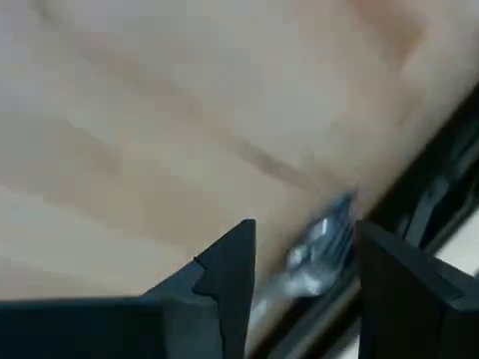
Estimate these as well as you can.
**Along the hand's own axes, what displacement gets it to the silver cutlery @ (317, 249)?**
right: 0.015 metres / down: 0.077 metres / forward: 0.111 metres

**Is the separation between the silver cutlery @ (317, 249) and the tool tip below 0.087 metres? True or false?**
false

